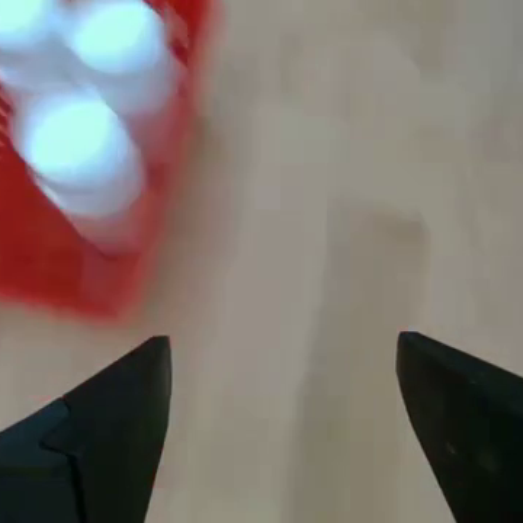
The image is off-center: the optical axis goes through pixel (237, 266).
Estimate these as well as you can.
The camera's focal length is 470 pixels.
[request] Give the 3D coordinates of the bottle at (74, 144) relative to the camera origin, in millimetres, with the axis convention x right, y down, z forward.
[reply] (-56, -42, 160)
